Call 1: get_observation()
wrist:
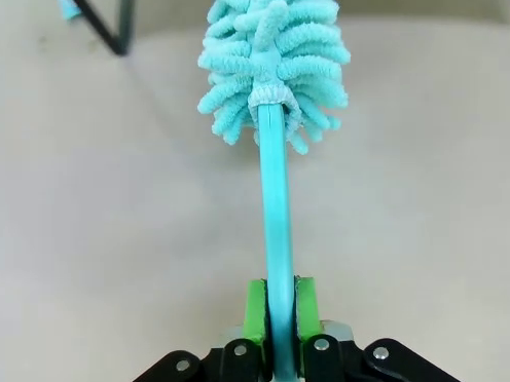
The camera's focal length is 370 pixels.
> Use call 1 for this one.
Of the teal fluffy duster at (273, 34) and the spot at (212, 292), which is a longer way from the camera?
The spot at (212, 292)
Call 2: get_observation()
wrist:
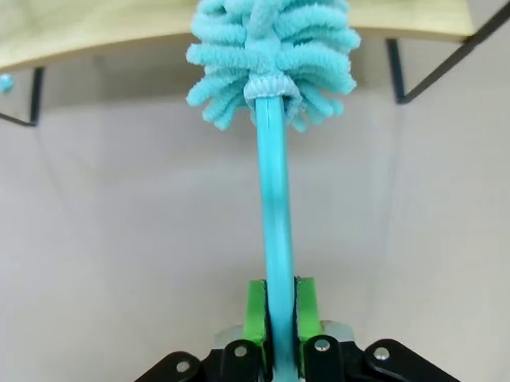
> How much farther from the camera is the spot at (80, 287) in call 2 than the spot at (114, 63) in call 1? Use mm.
70 mm
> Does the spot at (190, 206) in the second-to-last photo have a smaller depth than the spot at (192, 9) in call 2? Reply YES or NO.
NO
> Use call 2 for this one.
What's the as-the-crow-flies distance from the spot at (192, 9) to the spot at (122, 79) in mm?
198 mm
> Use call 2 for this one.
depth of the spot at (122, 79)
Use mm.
369 mm
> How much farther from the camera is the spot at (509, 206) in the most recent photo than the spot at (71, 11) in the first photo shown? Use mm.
48 mm
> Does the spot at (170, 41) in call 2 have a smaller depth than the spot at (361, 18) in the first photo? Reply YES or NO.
YES
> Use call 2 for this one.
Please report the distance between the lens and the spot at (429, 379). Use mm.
84 mm
